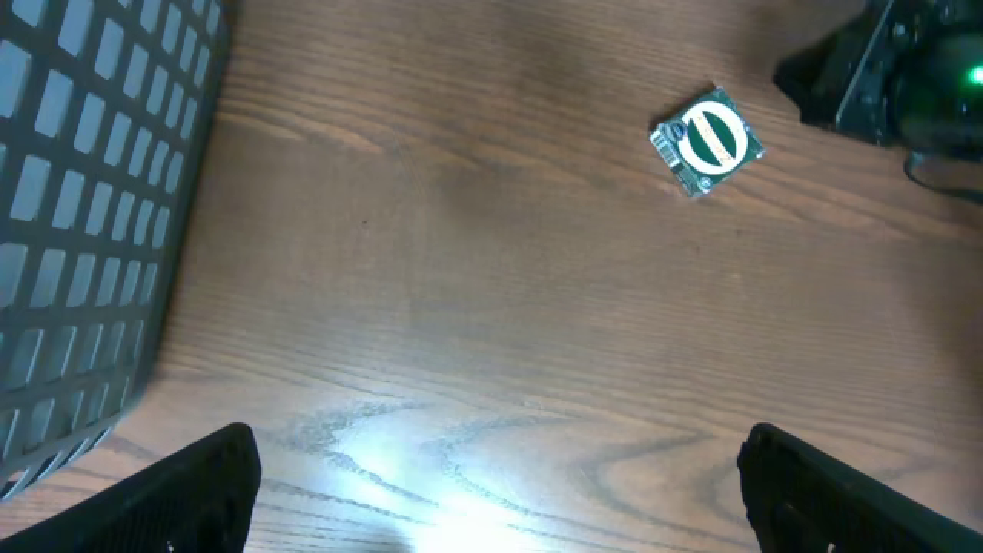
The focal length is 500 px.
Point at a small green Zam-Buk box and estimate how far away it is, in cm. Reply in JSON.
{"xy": [704, 140], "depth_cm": 38.9}
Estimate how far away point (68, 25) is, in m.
0.20
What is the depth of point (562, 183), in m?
0.39
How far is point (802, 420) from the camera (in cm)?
39.6
